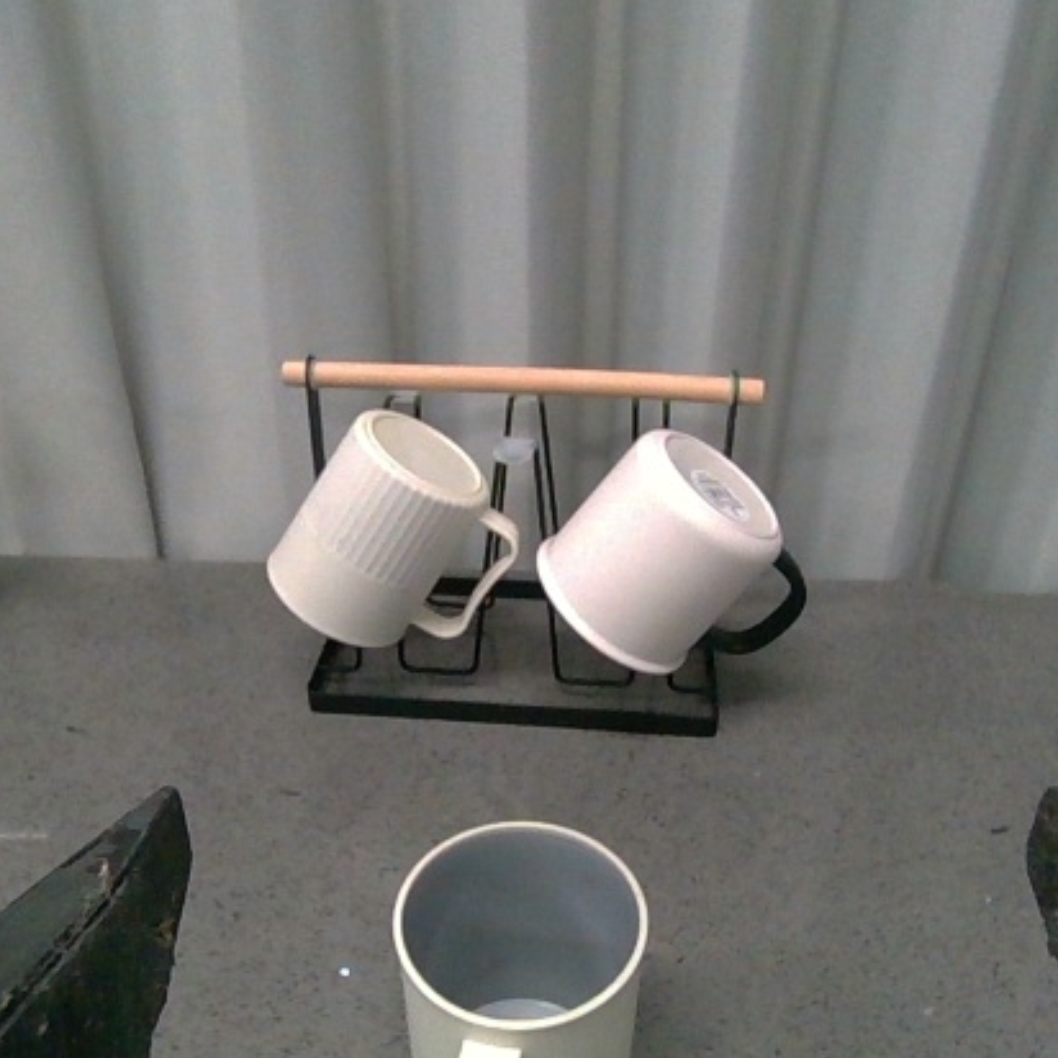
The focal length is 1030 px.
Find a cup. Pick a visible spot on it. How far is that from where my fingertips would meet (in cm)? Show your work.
Where the fingertips would meet: pixel (585, 815), depth ≈ 10.0 cm
Cup: pixel (525, 984), depth ≈ 40.5 cm
Forward = object depth - fingertip depth = 40.5 - 10.0 = 30.5 cm
Right of the fingertips ≈ 0.0 cm
Down from the fingertips ≈ 13.6 cm
Straight-line distance = √(forward² + right² + down²) = √(30.5² + 0.0² + 13.6²) = 33.4 cm
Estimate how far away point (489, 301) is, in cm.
62.6
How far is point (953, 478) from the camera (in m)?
0.689
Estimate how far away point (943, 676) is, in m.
0.605
